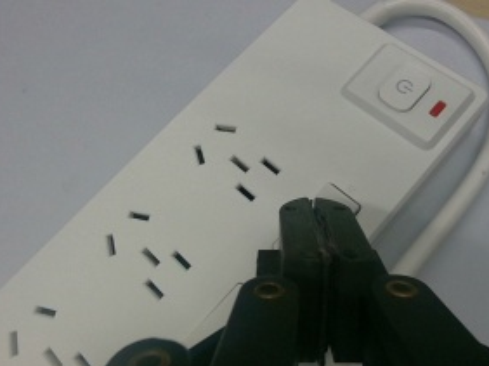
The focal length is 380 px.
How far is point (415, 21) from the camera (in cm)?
17.0
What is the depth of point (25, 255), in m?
0.161
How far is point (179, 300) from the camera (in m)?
0.121
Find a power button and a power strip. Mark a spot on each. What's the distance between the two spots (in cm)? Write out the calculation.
Power button: pixel (404, 85), depth ≈ 13.1 cm
Power strip: pixel (332, 117), depth ≈ 13.4 cm
Offset across the image ≈ 2.7 cm
Depth offset = 13.4 - 13.1 = 0.3 cm
Total distance = √(offset across the image² + depth offset²) = √(2.7² + 0.3²) = 2.7 cm
